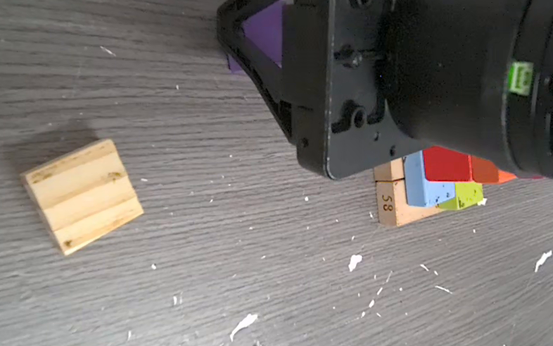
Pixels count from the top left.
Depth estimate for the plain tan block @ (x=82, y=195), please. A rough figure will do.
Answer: 17 centimeters
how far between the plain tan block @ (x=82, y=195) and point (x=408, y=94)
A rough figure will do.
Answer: 12 centimeters
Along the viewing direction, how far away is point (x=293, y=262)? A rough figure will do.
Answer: 24 centimeters
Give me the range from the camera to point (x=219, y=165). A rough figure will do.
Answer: 22 centimeters
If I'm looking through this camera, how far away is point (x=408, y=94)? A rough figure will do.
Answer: 13 centimeters
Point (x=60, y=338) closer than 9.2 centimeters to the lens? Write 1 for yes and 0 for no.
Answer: 0
